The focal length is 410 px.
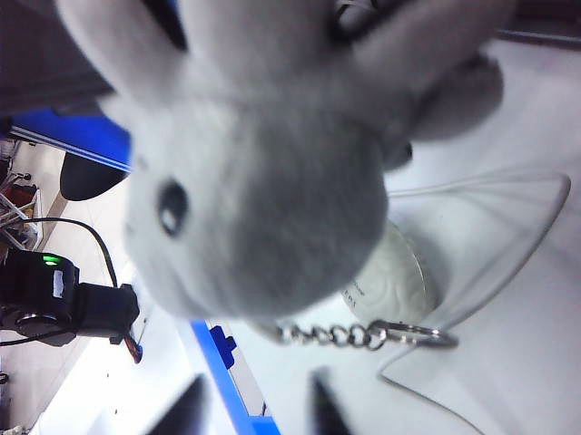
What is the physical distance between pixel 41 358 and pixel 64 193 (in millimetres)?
1662

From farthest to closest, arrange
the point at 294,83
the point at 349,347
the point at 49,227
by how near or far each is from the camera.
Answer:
the point at 49,227
the point at 349,347
the point at 294,83

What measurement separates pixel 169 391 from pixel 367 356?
0.242 m

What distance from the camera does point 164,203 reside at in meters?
0.073

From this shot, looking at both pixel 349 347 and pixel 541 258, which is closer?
pixel 541 258

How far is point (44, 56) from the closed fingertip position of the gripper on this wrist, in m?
0.091

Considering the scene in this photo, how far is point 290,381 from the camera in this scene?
0.318 metres

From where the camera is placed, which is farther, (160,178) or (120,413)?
(120,413)

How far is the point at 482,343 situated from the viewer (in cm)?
23.1

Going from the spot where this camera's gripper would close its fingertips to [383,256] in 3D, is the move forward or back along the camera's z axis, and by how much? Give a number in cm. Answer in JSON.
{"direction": "forward", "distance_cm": 13.9}

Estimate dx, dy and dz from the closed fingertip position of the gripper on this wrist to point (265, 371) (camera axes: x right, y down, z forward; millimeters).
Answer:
(-16, 90, 243)

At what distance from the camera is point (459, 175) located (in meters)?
0.264

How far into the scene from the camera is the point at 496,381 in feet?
0.727

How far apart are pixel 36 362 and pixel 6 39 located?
3235 millimetres

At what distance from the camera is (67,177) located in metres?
1.562

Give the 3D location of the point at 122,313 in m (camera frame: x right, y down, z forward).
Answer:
(-0.200, 0.112, 0.478)

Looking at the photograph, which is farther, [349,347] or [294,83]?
[349,347]

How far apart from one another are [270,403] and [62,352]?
2627 millimetres

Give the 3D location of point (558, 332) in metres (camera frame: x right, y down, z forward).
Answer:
(0.132, 0.058, 0.208)

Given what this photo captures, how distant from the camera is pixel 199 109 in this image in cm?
6.7

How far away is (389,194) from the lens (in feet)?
0.975

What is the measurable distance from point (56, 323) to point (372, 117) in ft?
1.455

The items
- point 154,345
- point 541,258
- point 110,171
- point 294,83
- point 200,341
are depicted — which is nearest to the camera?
point 294,83

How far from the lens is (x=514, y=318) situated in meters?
0.223

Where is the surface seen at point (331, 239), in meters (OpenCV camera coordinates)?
(0.006, 0.004, 0.074)

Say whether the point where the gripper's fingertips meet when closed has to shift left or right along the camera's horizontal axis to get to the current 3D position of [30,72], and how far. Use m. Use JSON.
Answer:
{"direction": "left", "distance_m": 0.056}

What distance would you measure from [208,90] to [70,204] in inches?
132.88
